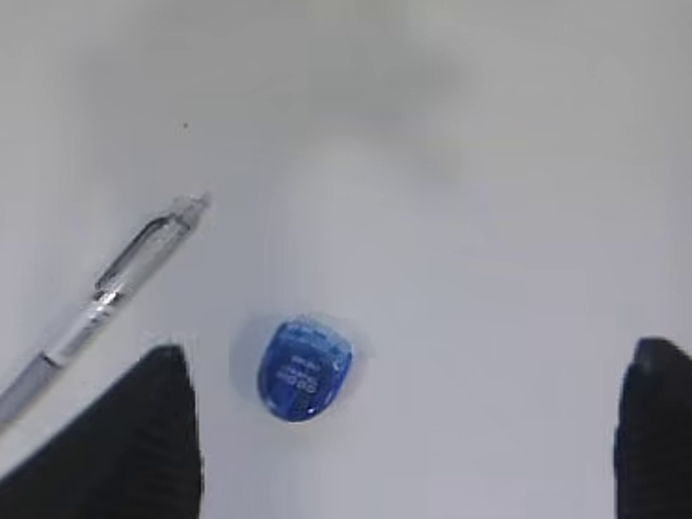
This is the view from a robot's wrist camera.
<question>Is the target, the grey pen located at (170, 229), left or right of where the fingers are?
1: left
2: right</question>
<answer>1</answer>
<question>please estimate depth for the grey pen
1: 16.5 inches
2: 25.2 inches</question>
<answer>1</answer>
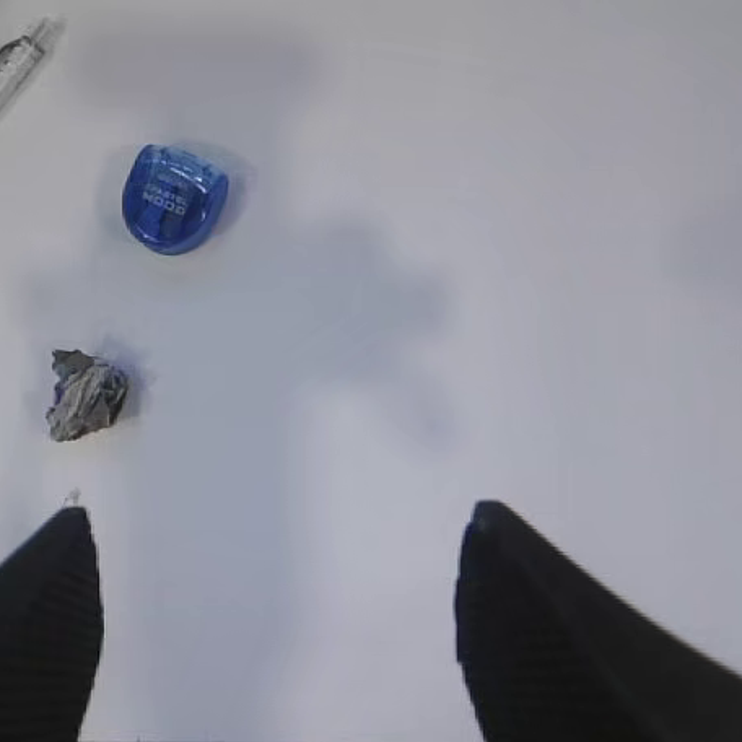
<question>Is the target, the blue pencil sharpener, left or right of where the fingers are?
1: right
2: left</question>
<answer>2</answer>
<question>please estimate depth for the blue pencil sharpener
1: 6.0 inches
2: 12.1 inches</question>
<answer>2</answer>
